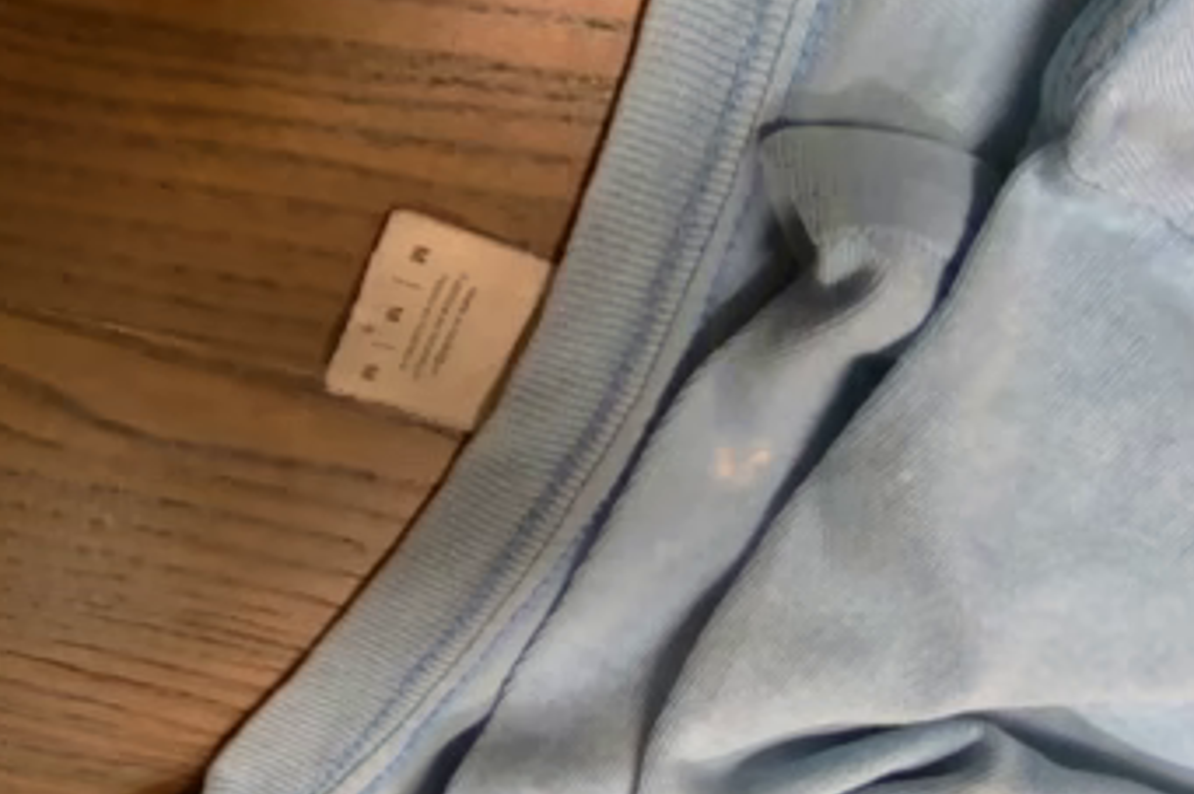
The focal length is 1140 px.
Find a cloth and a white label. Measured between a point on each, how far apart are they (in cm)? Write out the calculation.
Cloth: pixel (1010, 484), depth ≈ 16.2 cm
White label: pixel (449, 288), depth ≈ 15.1 cm
Difference in the image plane ≈ 8.4 cm
Depth difference = 16.2 - 15.1 = 1.1 cm
Straight-line distance = √(difference in the image plane² + depth difference²) = √(8.4² + 1.1²) = 8.5 cm
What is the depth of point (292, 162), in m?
0.142
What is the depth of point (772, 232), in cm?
14.9
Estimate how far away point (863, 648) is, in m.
0.176
